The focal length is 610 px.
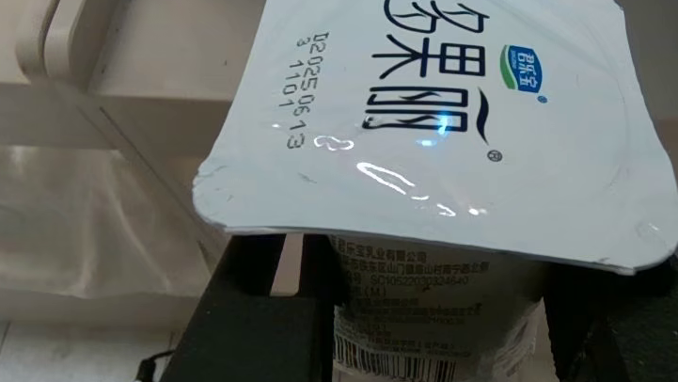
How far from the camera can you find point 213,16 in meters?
0.36

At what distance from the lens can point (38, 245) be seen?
833 mm

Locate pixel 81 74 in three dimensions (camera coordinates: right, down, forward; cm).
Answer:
(-14.3, -6.5, 34.1)

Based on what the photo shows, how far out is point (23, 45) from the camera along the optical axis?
1.093ft

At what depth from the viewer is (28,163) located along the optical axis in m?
0.72

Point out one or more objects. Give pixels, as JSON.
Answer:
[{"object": "cup", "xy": [434, 113]}]

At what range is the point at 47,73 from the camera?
0.34 meters

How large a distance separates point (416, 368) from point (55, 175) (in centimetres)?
70.4

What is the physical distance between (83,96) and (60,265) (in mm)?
558

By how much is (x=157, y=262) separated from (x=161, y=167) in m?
0.34

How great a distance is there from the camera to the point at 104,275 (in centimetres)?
82.1

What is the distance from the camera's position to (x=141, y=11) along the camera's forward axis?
0.36 metres

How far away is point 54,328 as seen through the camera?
1218mm

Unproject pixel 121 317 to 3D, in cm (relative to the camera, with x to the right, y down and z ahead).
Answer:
(-37.5, 21.6, 109.3)
